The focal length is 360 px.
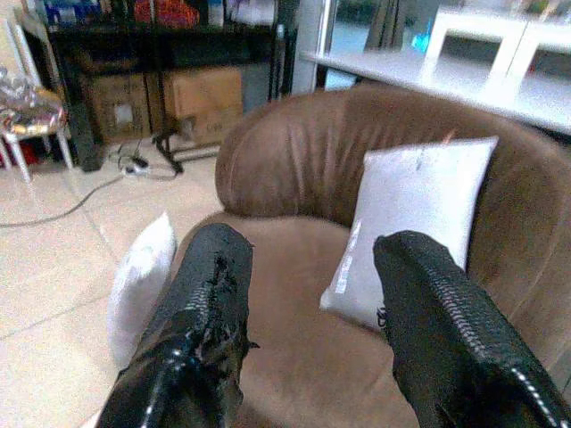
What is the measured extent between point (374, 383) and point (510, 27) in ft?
4.675

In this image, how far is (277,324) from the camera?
67.6 centimetres

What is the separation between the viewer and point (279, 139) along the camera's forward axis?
3.120ft

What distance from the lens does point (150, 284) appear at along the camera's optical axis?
2.651ft

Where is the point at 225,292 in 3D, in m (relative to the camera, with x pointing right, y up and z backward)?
(-0.011, -0.016, -0.069)

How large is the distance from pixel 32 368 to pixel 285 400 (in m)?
0.811

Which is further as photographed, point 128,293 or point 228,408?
point 128,293

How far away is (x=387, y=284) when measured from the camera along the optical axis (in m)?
0.097

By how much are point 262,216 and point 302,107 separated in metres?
0.314

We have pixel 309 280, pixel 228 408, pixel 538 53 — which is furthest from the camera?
pixel 538 53

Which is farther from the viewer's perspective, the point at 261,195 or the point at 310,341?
the point at 261,195

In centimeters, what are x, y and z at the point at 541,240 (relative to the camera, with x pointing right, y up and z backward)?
(42.2, -4.9, -58.6)

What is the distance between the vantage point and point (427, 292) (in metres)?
0.072

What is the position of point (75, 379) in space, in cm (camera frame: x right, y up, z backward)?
(-56.0, -45.5, -96.8)

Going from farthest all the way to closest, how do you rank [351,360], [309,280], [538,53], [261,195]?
[538,53] → [261,195] → [309,280] → [351,360]

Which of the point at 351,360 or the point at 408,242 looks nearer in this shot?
the point at 408,242

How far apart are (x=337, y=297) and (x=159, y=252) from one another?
44.6 cm

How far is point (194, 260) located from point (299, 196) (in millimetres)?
938

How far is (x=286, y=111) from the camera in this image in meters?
0.958

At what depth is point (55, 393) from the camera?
93.1cm

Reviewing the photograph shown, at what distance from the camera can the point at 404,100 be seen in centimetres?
91.6

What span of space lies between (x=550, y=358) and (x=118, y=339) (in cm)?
87.3

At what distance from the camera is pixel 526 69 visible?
1354mm
